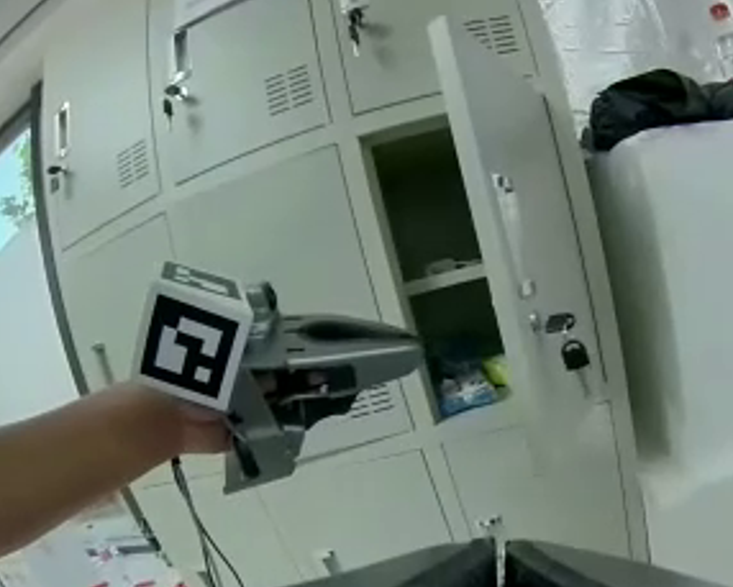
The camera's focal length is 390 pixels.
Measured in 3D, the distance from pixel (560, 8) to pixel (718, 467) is 819 millimeters.
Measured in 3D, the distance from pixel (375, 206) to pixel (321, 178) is 89 millimeters.
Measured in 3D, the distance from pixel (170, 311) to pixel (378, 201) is 379 millimeters.
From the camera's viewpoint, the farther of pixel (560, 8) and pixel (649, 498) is pixel (560, 8).
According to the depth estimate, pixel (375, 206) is 557 millimeters from the camera.
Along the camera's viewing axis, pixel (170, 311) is 233 millimeters out.
